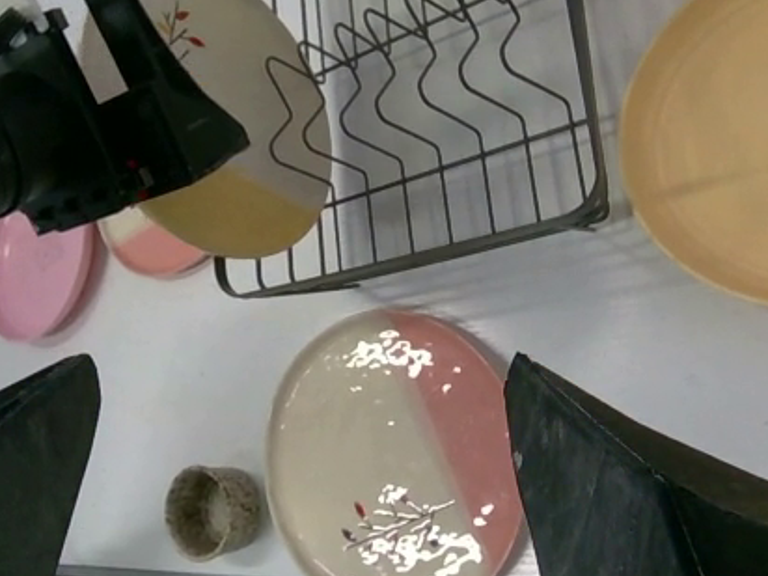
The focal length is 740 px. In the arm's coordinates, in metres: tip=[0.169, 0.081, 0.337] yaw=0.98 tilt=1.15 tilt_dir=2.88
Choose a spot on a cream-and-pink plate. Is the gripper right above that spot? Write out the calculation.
Cream-and-pink plate: at (394, 500)
Where the gripper would land: (674, 399)
Gap right in the image ≈ -0.183 m
Gap up in the image ≈ -0.067 m
Image right, in the arm's axes = (cos(yaw), sin(yaw)) = (cos(0.98), sin(0.98)) = (0.557, 0.830)
Image up, in the arm's axes = (-sin(yaw), cos(yaw)) = (-0.830, 0.557)
Move = gap right * image right + gap up * image up = -0.183 * (0.557, 0.830) + (-0.067) * (-0.830, 0.557) = (-0.046, -0.189) m
New position = tip + move = (0.169, 0.081) + (-0.046, -0.189) = (0.123, -0.108) m
Distance to move = sqrt((-0.046)^2 + (-0.189)^2) = 0.195 m
Lined up (within 0.02 m)? 0.195 >= 0.02, so no
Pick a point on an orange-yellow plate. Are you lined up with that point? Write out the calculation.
Orange-yellow plate: at (763, 122)
Where the gripper would land: (674, 399)
Gap right in the image ≈ 0.058 m
Gap up in the image ≈ 0.151 m
Image right, in the arm's axes = (cos(yaw), sin(yaw)) = (cos(0.98), sin(0.98)) = (0.557, 0.830)
Image up, in the arm's axes = (-sin(yaw), cos(yaw)) = (-0.830, 0.557)
Move = gap right * image right + gap up * image up = 0.058 * (0.557, 0.830) + 0.151 * (-0.830, 0.557) = (-0.093, 0.132) m
New position = tip + move = (0.169, 0.081) + (-0.093, 0.132) = (0.076, 0.213) m
Distance to move = sqrt((-0.093)^2 + 0.132^2) = 0.161 m
Lined up (within 0.02 m)? 0.161 >= 0.02, so no
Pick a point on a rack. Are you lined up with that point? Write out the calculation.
Rack: at (448, 62)
Where the gripper would land: (674, 399)
Gap right in the image ≈ -0.133 m
Gap up in the image ≈ 0.241 m
Image right, in the arm's axes = (cos(yaw), sin(yaw)) = (cos(0.98), sin(0.98)) = (0.557, 0.830)
Image up, in the arm's axes = (-sin(yaw), cos(yaw)) = (-0.830, 0.557)
Move = gap right * image right + gap up * image up = -0.133 * (0.557, 0.830) + 0.241 * (-0.830, 0.557) = (-0.274, 0.024) m
New position = tip + move = (0.169, 0.081) + (-0.274, 0.024) = (-0.105, 0.105) m
Distance to move = sqrt((-0.274)^2 + 0.024^2) = 0.275 m
Lined up (within 0.02 m)? 0.275 >= 0.02, so no
